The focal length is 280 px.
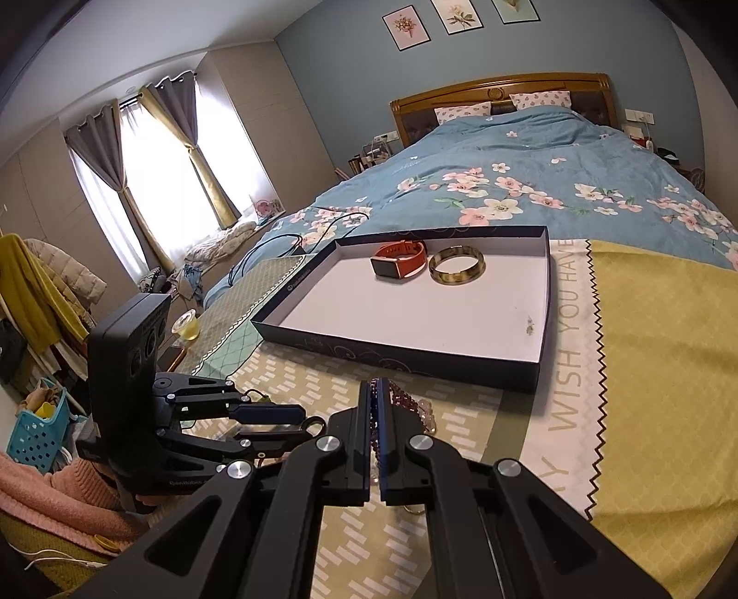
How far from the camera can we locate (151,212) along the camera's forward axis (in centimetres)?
174.0

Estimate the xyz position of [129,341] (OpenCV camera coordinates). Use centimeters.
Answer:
(-12.2, 1.1, 10.4)

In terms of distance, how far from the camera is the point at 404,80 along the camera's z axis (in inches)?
68.33

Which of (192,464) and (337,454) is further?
(192,464)

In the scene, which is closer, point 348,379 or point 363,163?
point 348,379

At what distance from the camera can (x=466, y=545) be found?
0.041 metres

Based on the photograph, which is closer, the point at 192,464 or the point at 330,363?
the point at 192,464

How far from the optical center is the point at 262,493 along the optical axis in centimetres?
6.4

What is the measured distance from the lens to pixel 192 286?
6.067 feet

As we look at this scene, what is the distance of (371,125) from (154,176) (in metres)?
2.046

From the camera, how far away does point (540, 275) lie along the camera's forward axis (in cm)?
24.1

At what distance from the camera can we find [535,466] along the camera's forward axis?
125 mm

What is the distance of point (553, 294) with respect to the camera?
0.218 m

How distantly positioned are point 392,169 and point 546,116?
1.087 metres

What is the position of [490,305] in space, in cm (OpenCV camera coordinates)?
(10.8, -1.2, 23.9)

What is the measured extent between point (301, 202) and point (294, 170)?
0.336m

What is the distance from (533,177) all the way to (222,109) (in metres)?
2.672
